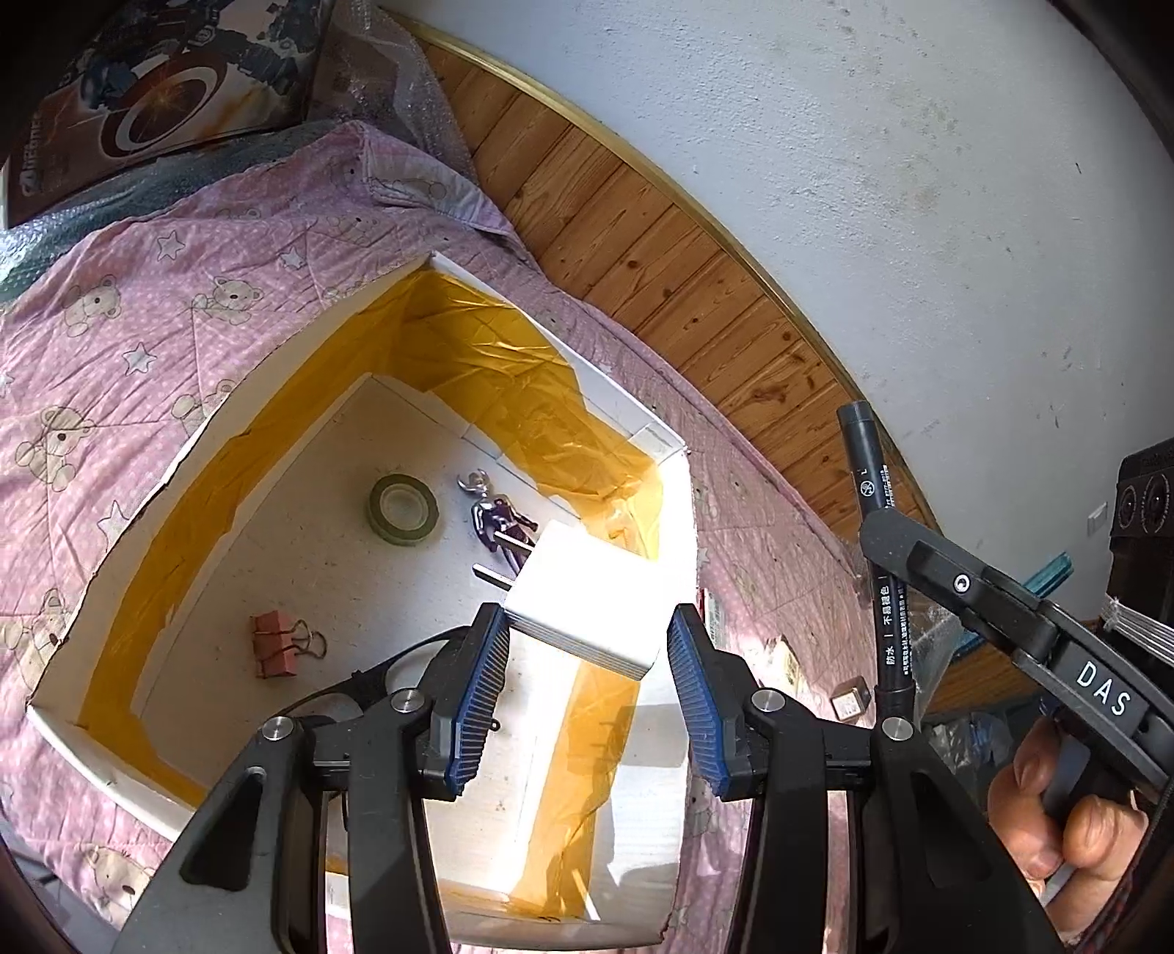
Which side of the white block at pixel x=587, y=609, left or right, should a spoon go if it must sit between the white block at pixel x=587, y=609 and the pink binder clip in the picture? left
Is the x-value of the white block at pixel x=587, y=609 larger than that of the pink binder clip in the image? yes
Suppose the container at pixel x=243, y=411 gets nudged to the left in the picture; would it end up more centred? no
